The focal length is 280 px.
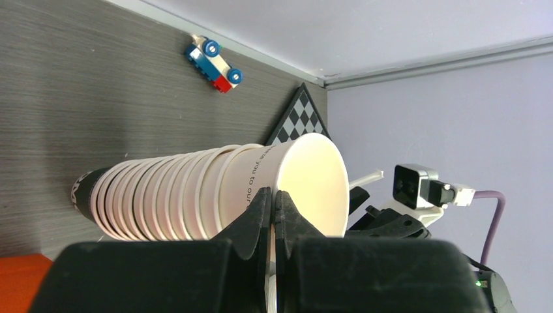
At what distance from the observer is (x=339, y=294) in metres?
0.030

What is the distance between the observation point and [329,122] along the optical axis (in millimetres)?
944

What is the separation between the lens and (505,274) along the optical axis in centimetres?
67.5

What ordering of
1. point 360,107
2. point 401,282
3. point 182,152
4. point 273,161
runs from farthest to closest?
point 360,107 → point 182,152 → point 273,161 → point 401,282

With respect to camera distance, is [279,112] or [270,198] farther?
[279,112]

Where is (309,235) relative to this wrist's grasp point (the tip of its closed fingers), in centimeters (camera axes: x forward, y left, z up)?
(-6.6, -1.2, -0.5)

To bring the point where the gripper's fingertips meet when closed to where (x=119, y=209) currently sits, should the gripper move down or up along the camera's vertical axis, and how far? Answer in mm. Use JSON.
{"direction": "down", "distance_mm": 30}

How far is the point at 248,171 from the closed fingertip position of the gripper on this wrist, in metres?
0.023

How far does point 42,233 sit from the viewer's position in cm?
32.6

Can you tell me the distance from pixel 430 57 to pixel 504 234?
47.4 cm

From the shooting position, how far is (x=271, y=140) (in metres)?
0.645

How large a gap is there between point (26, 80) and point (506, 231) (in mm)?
950

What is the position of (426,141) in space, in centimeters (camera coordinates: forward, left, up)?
(77.5, -41.6, 4.8)

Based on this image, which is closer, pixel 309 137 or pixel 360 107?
pixel 309 137

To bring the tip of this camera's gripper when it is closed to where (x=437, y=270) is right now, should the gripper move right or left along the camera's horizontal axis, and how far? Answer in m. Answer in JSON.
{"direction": "right", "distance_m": 0.021}

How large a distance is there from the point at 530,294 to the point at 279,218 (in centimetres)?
86.0

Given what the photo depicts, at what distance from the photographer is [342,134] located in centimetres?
92.1

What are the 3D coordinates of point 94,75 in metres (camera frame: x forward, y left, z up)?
(0.370, 0.242, 0.110)

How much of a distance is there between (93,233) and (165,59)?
0.279m

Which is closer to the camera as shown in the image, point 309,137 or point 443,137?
point 309,137

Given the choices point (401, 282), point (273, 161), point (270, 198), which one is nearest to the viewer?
point (401, 282)

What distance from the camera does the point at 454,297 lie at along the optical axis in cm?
3.0

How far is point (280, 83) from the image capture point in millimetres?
706

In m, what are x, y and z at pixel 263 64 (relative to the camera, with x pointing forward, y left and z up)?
(0.651, 0.030, 0.218)

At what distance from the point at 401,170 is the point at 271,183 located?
0.688ft

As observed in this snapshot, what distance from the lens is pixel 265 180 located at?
0.492ft

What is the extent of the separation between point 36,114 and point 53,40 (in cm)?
9.3
